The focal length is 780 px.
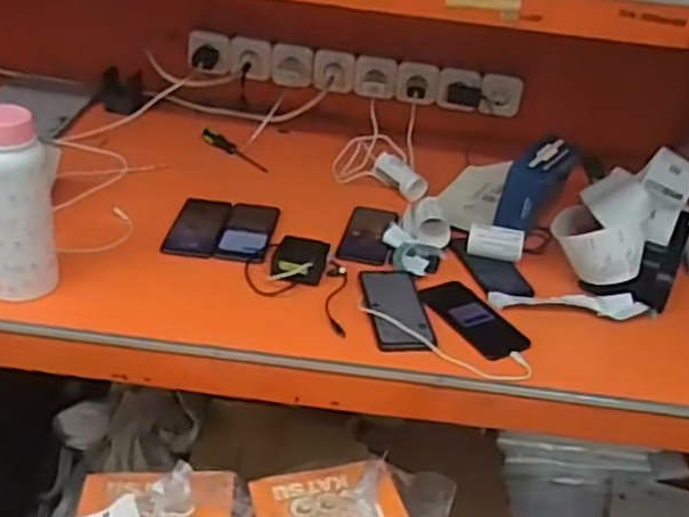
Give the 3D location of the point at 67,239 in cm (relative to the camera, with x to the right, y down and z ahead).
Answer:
(-39.5, -2.7, 113.8)

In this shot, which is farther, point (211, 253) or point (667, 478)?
point (667, 478)

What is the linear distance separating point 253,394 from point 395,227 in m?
0.35

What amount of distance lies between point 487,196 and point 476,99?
24.7 cm

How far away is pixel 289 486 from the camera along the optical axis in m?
0.93

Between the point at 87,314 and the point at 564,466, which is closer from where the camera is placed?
the point at 87,314

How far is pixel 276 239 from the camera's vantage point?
117.4cm

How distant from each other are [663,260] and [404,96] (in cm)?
61.0

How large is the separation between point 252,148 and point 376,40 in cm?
31.5

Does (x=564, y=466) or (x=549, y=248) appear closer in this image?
(x=549, y=248)

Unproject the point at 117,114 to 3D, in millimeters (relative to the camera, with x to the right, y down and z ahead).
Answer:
(-429, -273, 1504)

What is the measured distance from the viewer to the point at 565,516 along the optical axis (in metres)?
1.46

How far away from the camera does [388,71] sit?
1.50m

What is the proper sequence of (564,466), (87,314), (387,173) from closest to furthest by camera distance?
1. (87,314)
2. (387,173)
3. (564,466)

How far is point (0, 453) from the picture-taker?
1427 mm

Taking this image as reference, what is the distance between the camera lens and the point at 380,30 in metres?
1.46

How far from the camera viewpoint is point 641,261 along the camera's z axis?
3.551 ft

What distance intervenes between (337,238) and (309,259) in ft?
0.40

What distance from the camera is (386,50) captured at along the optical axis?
1481 mm

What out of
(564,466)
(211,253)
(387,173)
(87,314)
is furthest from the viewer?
(564,466)

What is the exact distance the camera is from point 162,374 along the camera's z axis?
99.4 centimetres

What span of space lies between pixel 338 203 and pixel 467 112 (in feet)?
1.24

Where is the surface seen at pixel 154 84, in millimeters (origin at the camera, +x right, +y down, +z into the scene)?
(-363, -332, 1512)
